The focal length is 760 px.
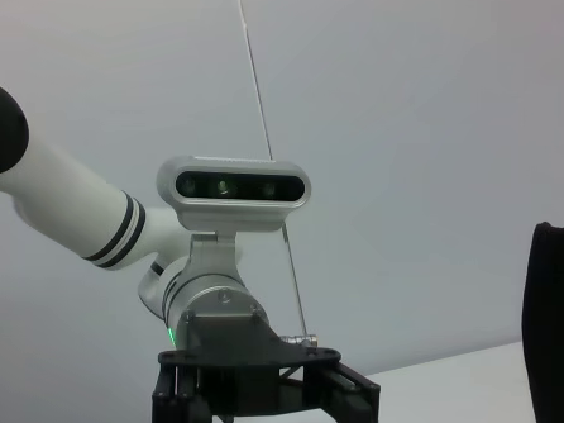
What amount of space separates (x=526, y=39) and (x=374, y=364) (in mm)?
401

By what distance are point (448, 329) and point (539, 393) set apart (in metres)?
0.54

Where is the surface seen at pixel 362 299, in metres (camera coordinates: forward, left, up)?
(0.863, -0.091, -0.100)

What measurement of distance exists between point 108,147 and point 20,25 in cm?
14.9

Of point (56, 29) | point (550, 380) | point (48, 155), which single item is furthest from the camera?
point (56, 29)

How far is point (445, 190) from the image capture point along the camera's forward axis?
869mm

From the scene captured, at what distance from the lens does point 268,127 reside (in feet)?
2.75

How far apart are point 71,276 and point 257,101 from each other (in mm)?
275

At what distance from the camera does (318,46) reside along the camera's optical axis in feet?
2.76

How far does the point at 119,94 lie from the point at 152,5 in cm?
9.8

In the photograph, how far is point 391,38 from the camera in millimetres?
851

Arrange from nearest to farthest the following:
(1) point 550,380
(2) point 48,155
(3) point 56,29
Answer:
(1) point 550,380, (2) point 48,155, (3) point 56,29

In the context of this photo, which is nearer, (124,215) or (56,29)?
(124,215)

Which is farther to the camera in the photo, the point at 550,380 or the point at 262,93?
the point at 262,93

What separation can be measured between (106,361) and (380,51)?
45.2 centimetres

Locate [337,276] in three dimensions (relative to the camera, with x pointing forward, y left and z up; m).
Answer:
(0.858, -0.062, -0.073)

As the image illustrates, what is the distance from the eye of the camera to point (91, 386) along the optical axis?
32.69 inches

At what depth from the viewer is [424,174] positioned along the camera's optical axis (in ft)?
2.84

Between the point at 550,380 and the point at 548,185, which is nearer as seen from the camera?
the point at 550,380

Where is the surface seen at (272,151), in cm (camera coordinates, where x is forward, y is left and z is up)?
(84.1, 1.0, 6.6)

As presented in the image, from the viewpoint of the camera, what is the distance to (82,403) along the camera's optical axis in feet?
2.72

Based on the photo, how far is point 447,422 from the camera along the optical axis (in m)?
0.67

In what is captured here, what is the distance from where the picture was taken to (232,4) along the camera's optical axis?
32.56 inches
